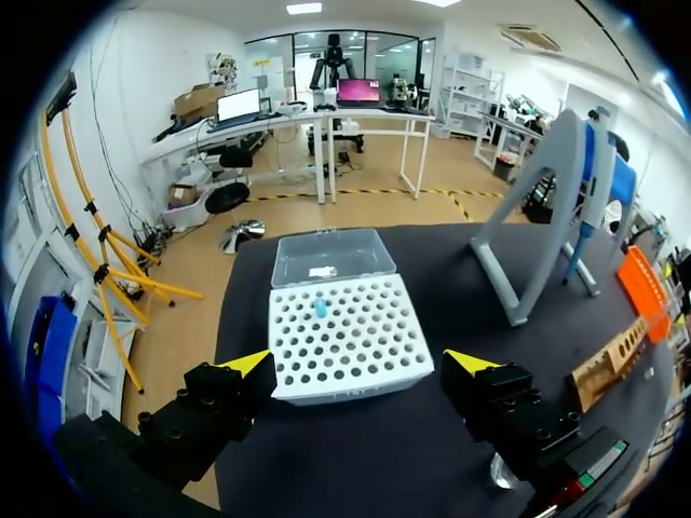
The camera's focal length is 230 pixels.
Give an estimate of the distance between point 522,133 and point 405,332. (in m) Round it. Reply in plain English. Looks like 3.32m.
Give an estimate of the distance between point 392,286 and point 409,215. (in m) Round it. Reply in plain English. Looks like 1.60m.
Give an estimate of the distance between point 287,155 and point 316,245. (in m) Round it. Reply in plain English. Looks like 2.85m.
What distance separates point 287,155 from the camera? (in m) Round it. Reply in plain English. Maybe 2.61m.
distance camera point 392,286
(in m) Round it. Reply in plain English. It's about 0.22m away.
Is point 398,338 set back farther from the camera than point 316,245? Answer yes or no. no
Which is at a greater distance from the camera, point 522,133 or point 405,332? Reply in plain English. Probably point 522,133.
